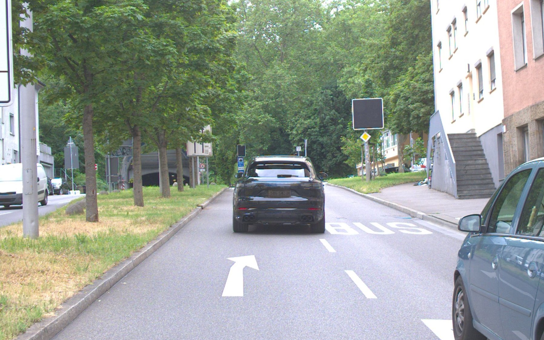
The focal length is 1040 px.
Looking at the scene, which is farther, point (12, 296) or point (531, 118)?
point (531, 118)

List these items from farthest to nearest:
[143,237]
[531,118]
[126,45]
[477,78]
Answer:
[477,78], [531,118], [126,45], [143,237]

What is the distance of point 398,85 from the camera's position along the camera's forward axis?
63265mm

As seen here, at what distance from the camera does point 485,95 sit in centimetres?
3796

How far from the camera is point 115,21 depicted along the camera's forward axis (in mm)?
20081

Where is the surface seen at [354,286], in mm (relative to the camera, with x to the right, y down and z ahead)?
(1022, 1430, 12792)

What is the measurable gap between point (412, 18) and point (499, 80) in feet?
70.6

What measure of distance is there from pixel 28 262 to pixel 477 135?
27.0 m

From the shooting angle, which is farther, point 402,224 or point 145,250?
point 402,224

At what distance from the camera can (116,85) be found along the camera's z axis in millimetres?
21369

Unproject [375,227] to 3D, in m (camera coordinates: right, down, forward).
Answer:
(2.49, 1.37, 25.04)

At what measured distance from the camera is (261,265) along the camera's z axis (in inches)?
616

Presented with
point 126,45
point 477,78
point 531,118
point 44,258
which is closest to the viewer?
point 44,258

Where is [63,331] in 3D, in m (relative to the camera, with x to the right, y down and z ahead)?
(-1.79, 1.38, 8.95)

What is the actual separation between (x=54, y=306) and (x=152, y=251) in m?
6.95

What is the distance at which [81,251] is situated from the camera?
15.8 metres

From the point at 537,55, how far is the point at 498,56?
29.8ft

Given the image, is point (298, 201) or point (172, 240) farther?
point (298, 201)

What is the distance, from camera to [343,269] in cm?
1497

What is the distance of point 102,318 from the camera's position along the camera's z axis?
9961 mm

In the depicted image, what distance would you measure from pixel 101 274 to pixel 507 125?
23.5 m

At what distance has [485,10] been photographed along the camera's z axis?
37.1m

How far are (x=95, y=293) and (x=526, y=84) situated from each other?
18.1 metres
